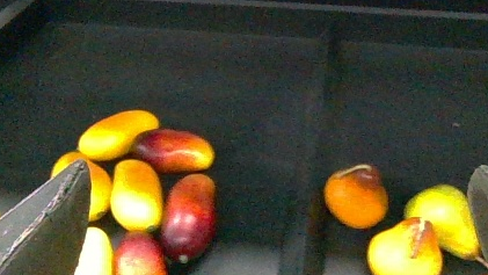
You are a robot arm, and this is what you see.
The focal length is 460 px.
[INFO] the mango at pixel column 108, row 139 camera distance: 26 inches
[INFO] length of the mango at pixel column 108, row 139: 5 inches
